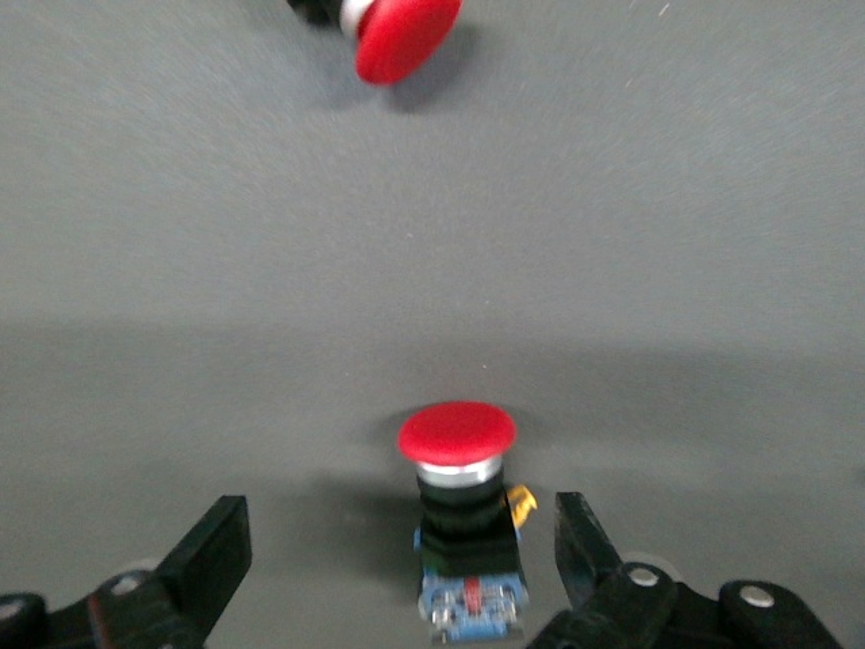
Query: left or right for the red button at x=458, y=503
Result: Right, judging by the image.
